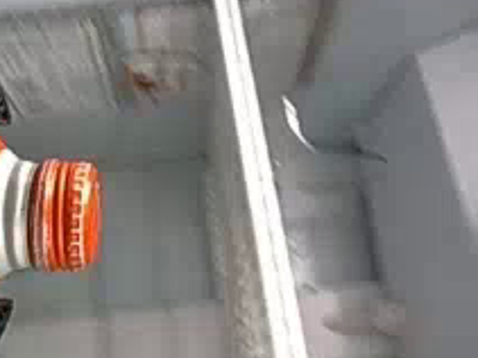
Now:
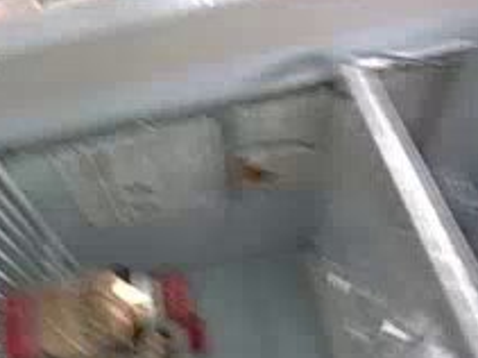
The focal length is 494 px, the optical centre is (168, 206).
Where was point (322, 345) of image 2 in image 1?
[205, 251]
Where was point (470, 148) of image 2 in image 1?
[355, 80]
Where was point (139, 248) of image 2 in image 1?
[37, 144]
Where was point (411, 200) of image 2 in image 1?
[239, 124]
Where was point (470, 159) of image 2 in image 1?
[356, 91]
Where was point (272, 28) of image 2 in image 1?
out of view
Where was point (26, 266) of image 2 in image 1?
out of view
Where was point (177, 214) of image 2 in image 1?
[71, 114]
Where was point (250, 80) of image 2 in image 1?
out of view
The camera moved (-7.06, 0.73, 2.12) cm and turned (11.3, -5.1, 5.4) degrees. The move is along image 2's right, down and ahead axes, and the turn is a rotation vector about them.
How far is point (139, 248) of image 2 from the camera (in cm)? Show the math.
Match in image 1: (37, 144)
Lens distortion: small
Corrected for the turn = (37, 144) rotated by (-11.3, 5.1, -5.4) degrees = (83, 252)
Parallax in x = 83 - 139 = -56 px
Pixels from centre = 83 - 168 = -85 px
Depth = (focal length * move right - pixels from centre * move ahead) / parallax = (494 * (-7.06) - (-85) * 2.12) / (-56) = (-3487.64 - (-180.2)) / (-56) = -3307.44 / (-56) = 59.1 cm
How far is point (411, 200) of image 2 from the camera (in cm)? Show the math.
Match in image 1: (239, 124)
Lens distortion: small
Corrected for the turn = (239, 124) rotated by (-11.3, 5.1, -5.4) degrees = (280, 213)
Parallax in x = 280 - 411 = -131 px
Pixels from centre = 280 - 168 = 112 px
Depth = (focal length * move right - pixels from centre * move ahead) / parallax = (494 * (-7.06) - 112 * 2.12) / (-131) = (-3487.64 - 237.44) / (-131) = -3725.08 / (-131) = 28.4 cm
